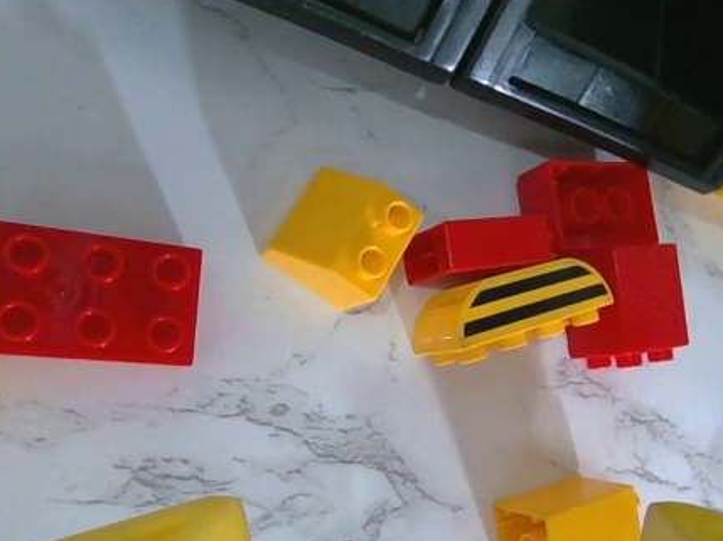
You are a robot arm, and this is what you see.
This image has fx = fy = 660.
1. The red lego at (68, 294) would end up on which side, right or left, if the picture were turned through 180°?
right
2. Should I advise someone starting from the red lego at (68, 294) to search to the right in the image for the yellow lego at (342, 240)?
yes
